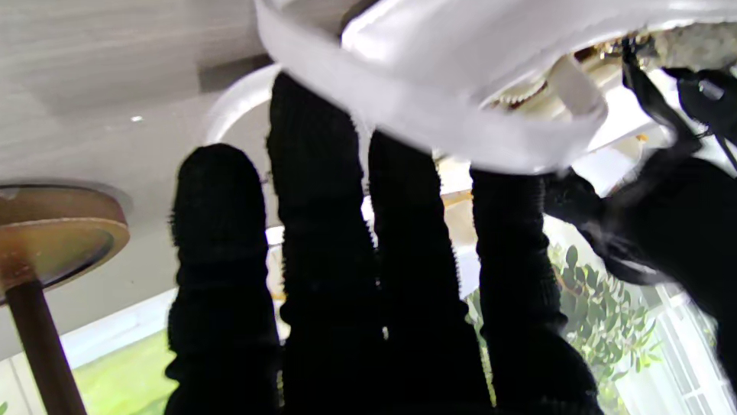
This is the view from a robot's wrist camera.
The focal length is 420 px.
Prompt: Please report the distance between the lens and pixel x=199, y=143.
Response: 0.201 m

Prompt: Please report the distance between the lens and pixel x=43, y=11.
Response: 0.103 m

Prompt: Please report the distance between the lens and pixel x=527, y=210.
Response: 0.101 m

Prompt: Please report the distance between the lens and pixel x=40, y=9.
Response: 0.103 m

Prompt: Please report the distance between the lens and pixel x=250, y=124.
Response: 0.204 m

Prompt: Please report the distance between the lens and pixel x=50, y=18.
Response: 0.106 m

